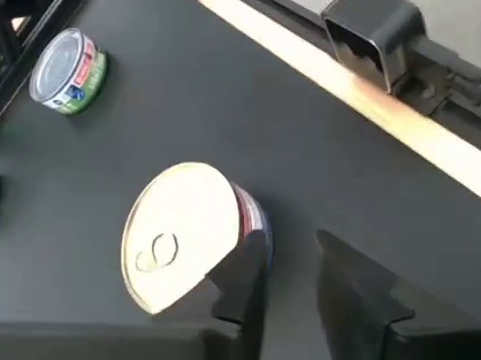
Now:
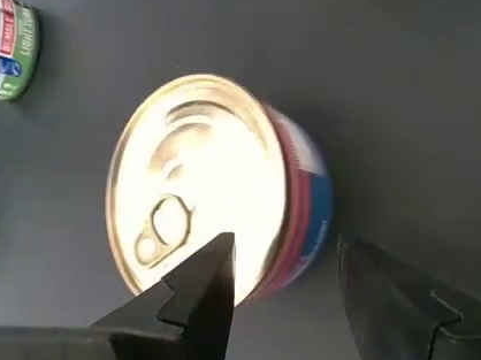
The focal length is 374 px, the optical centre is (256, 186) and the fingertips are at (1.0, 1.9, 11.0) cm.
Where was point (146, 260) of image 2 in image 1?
[141, 268]
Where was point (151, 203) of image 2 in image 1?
[155, 234]
